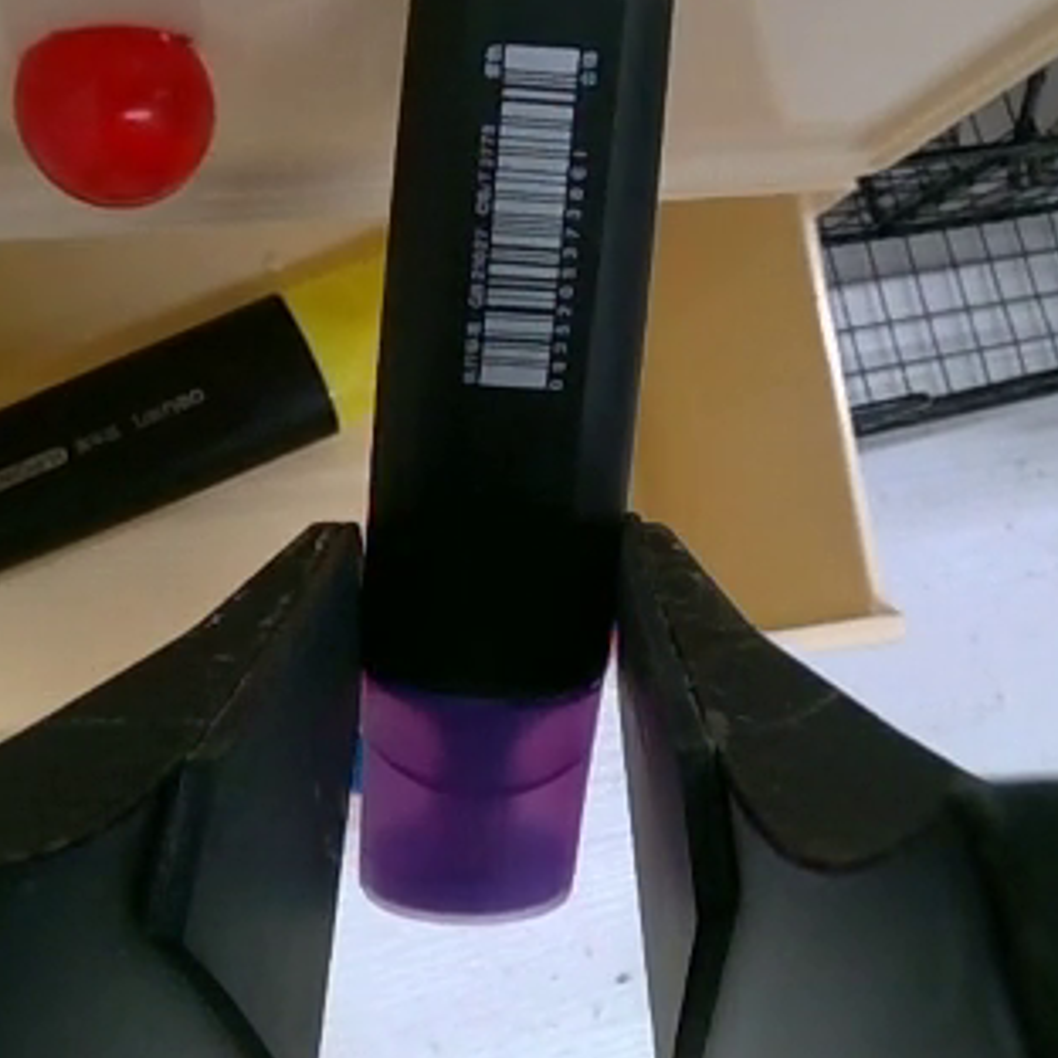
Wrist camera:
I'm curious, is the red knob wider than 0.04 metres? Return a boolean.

false

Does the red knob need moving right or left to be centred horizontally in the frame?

right

